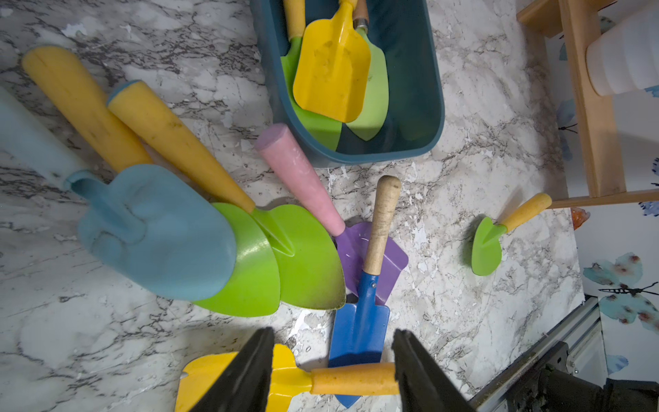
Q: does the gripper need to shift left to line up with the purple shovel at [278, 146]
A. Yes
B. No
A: A. Yes
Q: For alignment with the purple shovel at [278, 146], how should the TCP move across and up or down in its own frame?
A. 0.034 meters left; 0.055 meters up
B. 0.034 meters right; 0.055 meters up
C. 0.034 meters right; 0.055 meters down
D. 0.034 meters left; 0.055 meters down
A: A. 0.034 meters left; 0.055 meters up
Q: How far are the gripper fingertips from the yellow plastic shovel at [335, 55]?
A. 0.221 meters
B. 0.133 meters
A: A. 0.221 meters
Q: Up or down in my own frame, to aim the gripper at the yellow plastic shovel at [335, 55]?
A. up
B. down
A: A. up
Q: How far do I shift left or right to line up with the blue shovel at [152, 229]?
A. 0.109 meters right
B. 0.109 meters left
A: B. 0.109 meters left
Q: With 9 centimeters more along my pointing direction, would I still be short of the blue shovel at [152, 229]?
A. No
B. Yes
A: A. No
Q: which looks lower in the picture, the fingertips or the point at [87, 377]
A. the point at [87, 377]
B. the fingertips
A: A. the point at [87, 377]
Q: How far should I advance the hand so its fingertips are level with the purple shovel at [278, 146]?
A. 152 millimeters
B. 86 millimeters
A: B. 86 millimeters
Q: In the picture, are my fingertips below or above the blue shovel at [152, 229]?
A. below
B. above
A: A. below
